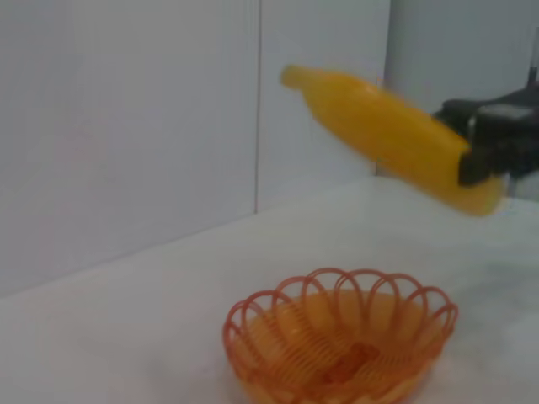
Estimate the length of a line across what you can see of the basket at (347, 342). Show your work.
Real span: about 14.9 cm
Edges: (223, 336), (449, 336)
Span in pixels = 449 - 223 = 226 px
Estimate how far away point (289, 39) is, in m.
0.69
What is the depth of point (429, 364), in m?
0.32
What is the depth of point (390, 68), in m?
1.01
